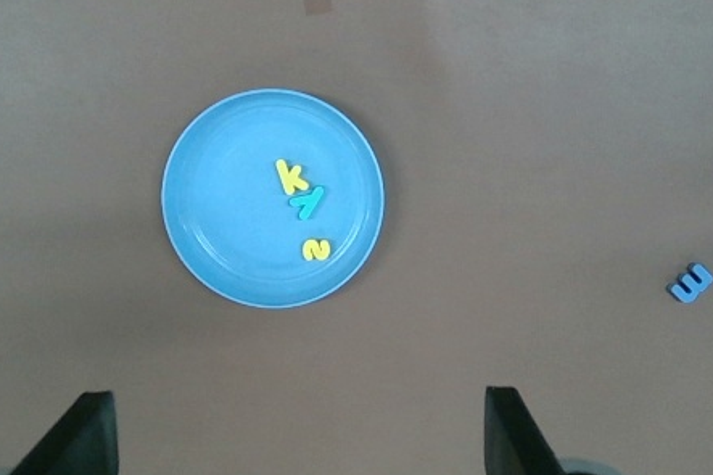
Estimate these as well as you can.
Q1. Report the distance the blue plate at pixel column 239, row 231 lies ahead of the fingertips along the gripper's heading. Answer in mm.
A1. About 413 millimetres.

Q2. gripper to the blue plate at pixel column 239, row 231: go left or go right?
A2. Left, that's it.

